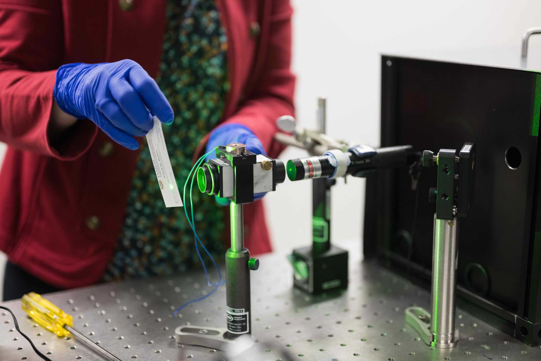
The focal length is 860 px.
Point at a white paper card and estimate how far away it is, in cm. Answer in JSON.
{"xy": [162, 166], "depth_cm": 90.8}
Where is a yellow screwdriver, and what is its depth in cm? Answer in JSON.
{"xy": [56, 320], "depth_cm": 97.9}
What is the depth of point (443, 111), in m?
1.052
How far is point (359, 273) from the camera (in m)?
1.154
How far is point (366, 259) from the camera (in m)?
1.197
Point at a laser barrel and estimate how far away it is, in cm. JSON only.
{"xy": [349, 161], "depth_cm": 97.8}
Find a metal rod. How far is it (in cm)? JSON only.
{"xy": [444, 283], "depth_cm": 93.4}
